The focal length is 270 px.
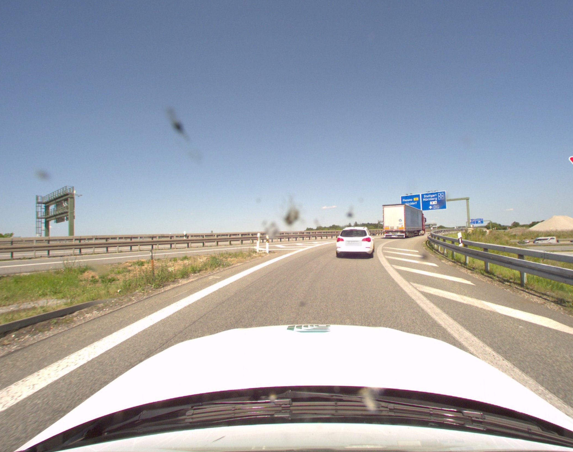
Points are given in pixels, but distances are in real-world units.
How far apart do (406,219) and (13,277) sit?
101 ft

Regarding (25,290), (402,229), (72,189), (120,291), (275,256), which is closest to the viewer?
(120,291)

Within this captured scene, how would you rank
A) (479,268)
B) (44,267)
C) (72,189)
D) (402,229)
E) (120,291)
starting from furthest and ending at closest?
1. (72,189)
2. (402,229)
3. (44,267)
4. (479,268)
5. (120,291)

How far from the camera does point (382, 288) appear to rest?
6354 mm

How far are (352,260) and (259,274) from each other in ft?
16.3

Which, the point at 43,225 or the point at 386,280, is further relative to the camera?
the point at 43,225

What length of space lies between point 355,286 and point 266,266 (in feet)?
14.0

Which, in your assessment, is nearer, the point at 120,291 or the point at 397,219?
the point at 120,291

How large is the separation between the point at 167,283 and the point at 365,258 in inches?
337

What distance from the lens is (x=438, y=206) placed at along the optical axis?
188 ft

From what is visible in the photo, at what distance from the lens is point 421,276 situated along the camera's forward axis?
7770 mm

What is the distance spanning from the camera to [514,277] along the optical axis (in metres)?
7.45

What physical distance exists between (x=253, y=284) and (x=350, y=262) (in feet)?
17.1

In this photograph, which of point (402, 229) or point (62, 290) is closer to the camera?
point (62, 290)

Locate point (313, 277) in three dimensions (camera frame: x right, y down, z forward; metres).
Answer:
(0.84, 1.51, 7.91)

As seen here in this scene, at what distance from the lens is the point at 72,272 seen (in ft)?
29.6

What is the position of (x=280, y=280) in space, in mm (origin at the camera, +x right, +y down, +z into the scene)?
(-130, 1494, 7416)

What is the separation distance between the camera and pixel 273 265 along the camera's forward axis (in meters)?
10.2

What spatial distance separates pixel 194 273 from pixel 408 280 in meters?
6.67

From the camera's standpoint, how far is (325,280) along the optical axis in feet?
24.5

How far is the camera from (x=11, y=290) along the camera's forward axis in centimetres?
701

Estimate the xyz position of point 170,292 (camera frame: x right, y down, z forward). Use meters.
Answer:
(-2.60, 1.48, 6.24)

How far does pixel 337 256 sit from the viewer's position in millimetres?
12477
